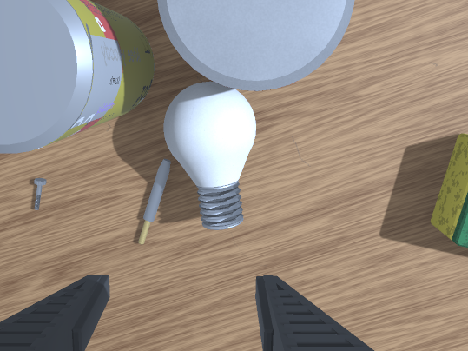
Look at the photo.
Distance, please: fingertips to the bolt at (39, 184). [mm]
~192mm.
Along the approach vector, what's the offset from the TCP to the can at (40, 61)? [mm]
~43mm.
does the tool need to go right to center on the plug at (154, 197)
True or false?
False.
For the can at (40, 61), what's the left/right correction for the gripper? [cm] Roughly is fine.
Left by 5cm.
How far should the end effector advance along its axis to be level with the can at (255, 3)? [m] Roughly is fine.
~0.05m.
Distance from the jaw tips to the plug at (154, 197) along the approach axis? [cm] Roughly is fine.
~16cm.
